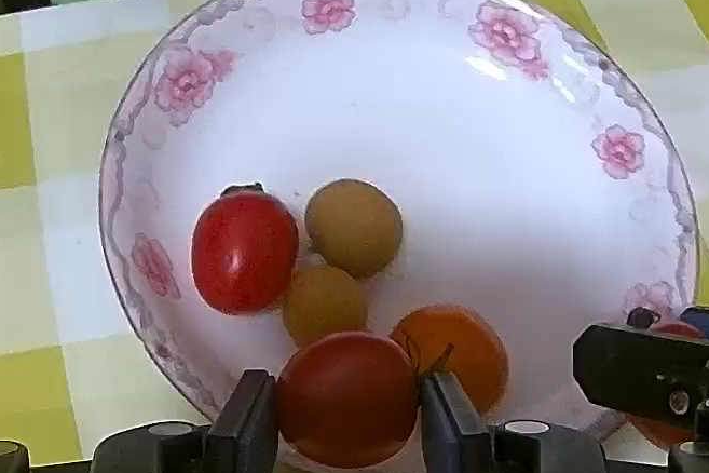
Q: Is the darker red tomato at (248, 234) too wide to fit between the fingers when they open to 7.2 centimetres?
A: No.
Q: which way should the darker red tomato at (248, 234) move sideways to be horizontally centered in the image? one word please.
A: right
Q: If the robot picked up the darker red tomato at (248, 234), which horizontal direction would it need to carry it to reach the white bowl at (535, 181)?
A: right
